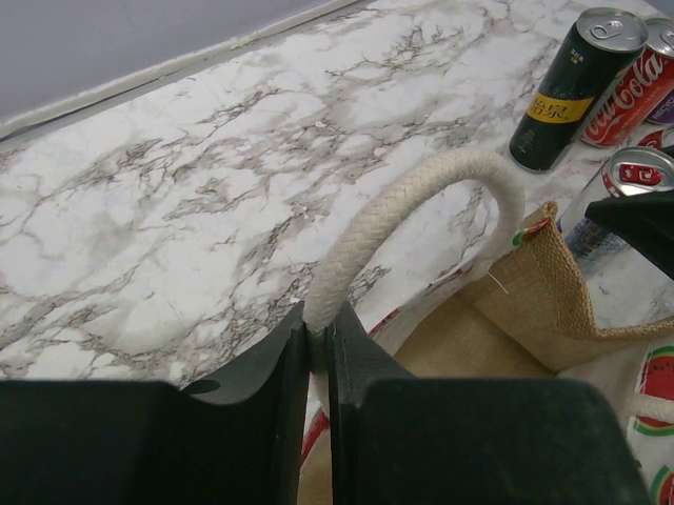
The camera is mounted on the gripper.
How far in the gripper's pointing direction does the bag near (518, 320) lie beyond the fingertips?
=> 0.079 m
Give the distance from the end effector fingertips to the red cola can near (647, 83).
=> 0.406 m
Are my fingertips within 0.1 m of the white loop handle near (390, 209)? (yes/no)
=> yes
